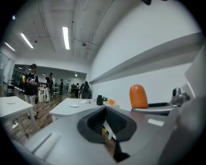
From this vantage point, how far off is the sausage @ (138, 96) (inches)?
4.2in, roughly.
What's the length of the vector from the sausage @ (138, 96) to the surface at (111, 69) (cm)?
80.2cm
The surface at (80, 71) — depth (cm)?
It's roughly 291.1cm from the lens.
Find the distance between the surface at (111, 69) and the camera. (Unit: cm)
85.6cm or so.
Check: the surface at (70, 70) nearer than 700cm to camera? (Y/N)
Y.
